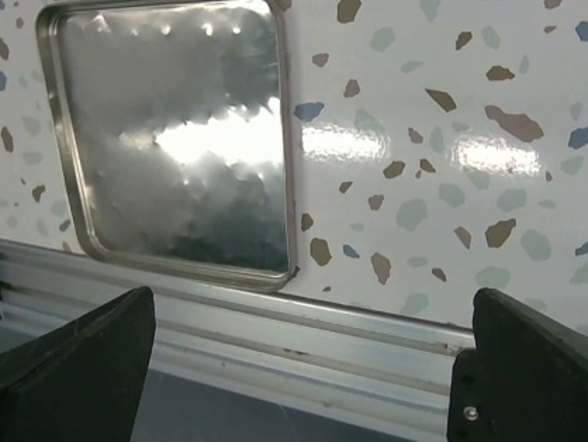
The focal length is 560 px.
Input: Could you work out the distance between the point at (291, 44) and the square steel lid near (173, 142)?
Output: 0.110m
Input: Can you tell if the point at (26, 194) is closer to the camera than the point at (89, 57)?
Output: no
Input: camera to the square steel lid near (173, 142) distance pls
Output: 0.376m
